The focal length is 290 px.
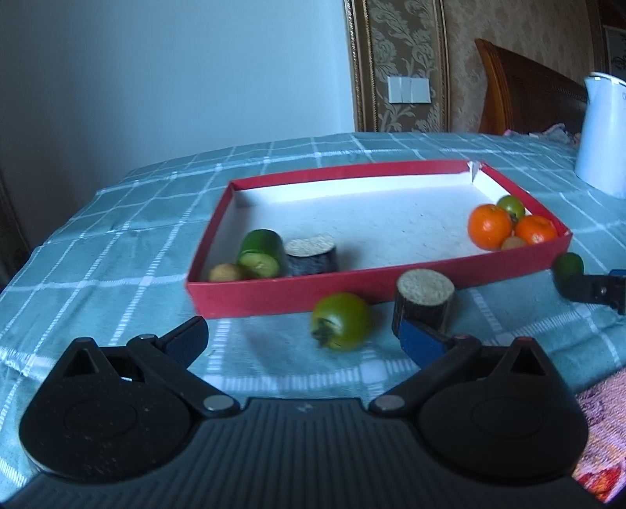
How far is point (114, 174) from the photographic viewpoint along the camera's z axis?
0.753 metres

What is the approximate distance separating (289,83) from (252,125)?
173 millimetres

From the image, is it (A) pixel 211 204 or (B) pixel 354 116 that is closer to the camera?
(A) pixel 211 204

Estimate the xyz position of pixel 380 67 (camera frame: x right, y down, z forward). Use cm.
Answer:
(23.6, -56.0, 76.0)

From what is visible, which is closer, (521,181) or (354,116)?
(521,181)

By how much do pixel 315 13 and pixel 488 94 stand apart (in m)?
0.763

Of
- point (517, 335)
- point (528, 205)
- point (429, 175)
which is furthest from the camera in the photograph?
point (429, 175)

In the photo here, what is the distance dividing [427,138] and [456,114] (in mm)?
598

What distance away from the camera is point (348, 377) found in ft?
0.482

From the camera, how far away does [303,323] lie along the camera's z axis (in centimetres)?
18.5

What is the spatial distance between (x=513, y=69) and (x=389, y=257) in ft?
4.373

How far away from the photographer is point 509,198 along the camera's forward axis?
0.237 m

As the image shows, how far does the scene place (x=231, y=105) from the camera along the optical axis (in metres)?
0.775

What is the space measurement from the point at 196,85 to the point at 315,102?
371mm

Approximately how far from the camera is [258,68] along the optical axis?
0.741 metres

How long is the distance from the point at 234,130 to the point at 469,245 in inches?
30.32

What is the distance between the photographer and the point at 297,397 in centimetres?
14.0

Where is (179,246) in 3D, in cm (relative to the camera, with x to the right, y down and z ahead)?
(-13.0, -0.2, 28.5)

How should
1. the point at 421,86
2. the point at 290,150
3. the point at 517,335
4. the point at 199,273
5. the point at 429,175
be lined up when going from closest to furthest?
the point at 517,335 < the point at 199,273 < the point at 429,175 < the point at 290,150 < the point at 421,86

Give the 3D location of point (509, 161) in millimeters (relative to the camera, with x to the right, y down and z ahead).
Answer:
(391, -164, 436)

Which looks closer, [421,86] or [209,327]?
[209,327]

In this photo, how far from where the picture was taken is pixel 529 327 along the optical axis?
0.148 metres

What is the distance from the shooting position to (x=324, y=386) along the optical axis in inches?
5.68
